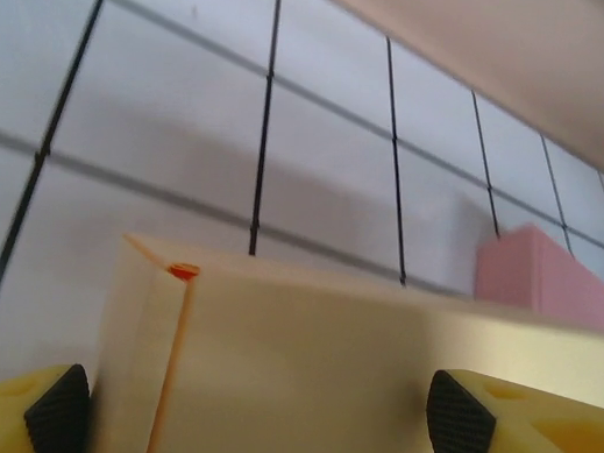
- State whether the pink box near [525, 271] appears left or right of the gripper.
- Right
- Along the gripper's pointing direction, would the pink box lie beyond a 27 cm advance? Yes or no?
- No
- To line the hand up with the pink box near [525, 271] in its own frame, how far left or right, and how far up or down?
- Right 15.7 cm, down 7.3 cm
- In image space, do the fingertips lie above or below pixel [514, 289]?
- Below
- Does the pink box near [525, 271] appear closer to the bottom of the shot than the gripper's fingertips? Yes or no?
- No
